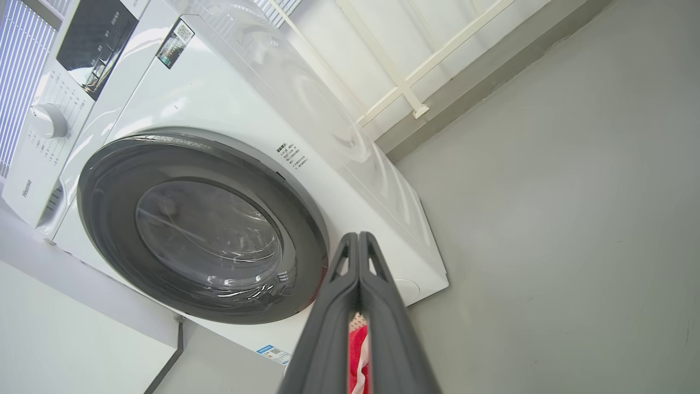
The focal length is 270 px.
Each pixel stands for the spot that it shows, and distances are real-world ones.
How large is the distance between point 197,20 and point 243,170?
21.5cm

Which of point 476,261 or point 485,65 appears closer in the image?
point 476,261

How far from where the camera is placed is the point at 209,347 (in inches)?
52.76

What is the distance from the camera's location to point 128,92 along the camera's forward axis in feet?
1.301

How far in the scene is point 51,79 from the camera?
0.403 meters

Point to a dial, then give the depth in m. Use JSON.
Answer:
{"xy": [49, 120], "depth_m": 0.415}

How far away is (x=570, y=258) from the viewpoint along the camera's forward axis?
47.0 cm

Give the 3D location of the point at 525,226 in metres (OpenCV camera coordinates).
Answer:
(0.393, 0.068, 0.581)

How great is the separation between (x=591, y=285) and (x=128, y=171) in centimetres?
77.6

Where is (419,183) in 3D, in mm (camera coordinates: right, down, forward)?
(279, -48, 1030)

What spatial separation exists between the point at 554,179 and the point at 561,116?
0.816ft

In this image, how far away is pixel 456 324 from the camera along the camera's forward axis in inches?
21.28

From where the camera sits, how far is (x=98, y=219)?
1.586 feet

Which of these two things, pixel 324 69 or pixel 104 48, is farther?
pixel 324 69

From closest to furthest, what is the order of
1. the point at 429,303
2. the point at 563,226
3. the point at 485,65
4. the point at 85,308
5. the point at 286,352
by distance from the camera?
the point at 563,226 < the point at 429,303 < the point at 286,352 < the point at 485,65 < the point at 85,308

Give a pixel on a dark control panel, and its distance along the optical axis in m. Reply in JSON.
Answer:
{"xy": [96, 44], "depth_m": 0.372}

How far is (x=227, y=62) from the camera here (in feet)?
1.211

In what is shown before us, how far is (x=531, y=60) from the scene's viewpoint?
3.443ft

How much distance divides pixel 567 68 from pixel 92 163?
126.8cm
